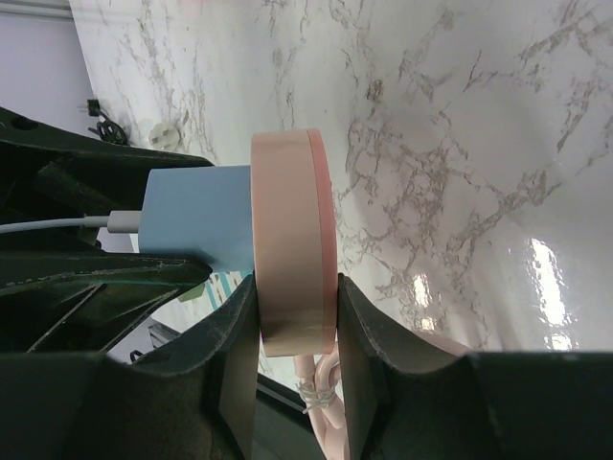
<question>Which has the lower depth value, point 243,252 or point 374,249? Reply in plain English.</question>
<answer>It's point 243,252.</answer>
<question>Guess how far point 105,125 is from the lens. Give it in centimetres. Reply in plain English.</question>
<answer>About 63.1 centimetres from the camera.</answer>
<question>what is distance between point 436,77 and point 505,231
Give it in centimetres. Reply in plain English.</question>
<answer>Around 7.8 centimetres, point to point.</answer>
